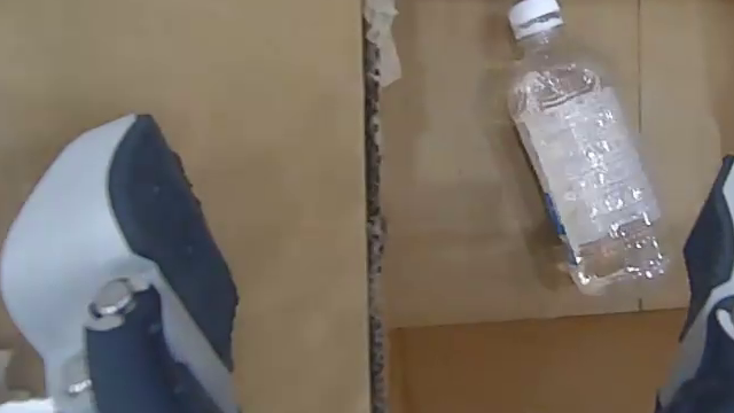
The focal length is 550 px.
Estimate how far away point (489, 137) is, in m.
0.358
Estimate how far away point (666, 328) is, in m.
0.337
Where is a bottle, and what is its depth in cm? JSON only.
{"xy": [575, 130], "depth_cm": 32.9}
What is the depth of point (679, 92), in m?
0.376
